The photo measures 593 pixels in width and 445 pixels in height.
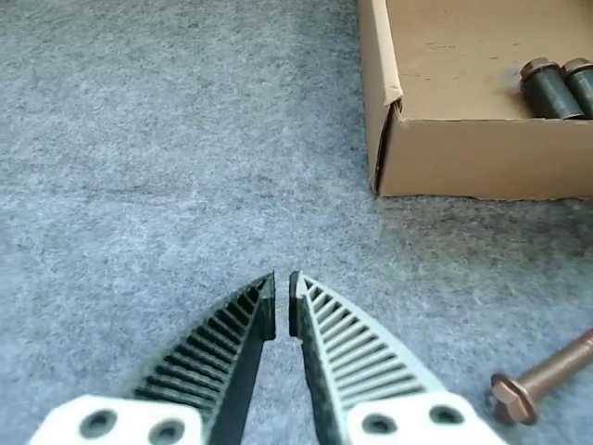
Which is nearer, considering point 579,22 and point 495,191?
point 495,191

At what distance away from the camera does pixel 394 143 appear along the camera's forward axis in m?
0.166

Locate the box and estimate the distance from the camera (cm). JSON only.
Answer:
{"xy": [482, 158], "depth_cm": 17.1}

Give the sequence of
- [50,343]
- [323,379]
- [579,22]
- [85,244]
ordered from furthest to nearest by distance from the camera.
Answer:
[579,22]
[85,244]
[50,343]
[323,379]

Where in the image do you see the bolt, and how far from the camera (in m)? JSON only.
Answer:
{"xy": [547, 375], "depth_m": 0.157}

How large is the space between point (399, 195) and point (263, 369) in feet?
0.338

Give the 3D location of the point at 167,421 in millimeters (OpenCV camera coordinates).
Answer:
(-22, 34, 72)

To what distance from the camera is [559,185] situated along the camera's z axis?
7.38 inches

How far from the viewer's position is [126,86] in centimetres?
25.9

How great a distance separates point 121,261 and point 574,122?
0.197 meters

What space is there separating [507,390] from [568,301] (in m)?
0.055

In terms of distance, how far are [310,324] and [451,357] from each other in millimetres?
95

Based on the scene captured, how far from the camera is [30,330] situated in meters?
0.189

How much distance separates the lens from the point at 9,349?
0.186 meters

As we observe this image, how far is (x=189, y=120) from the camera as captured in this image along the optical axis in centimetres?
24.2

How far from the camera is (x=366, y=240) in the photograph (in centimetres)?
19.5

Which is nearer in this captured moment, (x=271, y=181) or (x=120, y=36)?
(x=271, y=181)

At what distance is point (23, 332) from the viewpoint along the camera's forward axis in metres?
0.189

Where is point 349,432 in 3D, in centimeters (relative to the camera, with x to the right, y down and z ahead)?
(0.9, 3.6, 7.1)
